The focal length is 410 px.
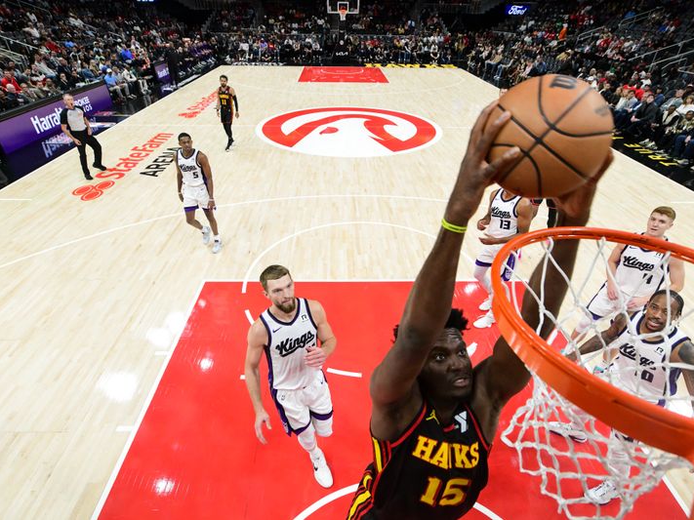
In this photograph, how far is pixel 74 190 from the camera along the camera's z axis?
829 cm

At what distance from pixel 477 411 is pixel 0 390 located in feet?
15.7

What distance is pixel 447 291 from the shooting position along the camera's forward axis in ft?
3.81

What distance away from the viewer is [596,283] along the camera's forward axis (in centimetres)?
562

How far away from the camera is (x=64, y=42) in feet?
60.6

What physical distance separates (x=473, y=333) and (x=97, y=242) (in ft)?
19.5

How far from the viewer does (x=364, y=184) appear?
28.6 feet

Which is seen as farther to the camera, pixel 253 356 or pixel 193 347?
pixel 193 347

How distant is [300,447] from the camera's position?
141 inches

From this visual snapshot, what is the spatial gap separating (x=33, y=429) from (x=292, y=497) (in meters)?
2.55

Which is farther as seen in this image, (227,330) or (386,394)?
(227,330)

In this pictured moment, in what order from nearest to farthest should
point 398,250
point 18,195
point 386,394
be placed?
1. point 386,394
2. point 398,250
3. point 18,195

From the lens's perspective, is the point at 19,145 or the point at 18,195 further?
the point at 19,145

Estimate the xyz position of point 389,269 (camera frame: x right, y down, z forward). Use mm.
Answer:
(626, 142, 5976)

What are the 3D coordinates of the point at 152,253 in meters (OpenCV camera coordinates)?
(-3.03, -0.11, 6.35)

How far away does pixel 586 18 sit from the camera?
24.0 meters

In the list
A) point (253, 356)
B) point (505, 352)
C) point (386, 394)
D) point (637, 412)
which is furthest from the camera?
point (253, 356)

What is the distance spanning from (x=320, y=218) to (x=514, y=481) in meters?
5.15

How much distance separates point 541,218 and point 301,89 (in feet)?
42.0

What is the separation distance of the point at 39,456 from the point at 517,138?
14.6ft

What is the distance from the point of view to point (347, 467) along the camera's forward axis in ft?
11.3

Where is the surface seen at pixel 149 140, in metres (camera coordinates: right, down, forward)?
(-5.36, -3.26, 11.08)

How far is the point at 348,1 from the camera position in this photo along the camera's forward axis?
1163 inches
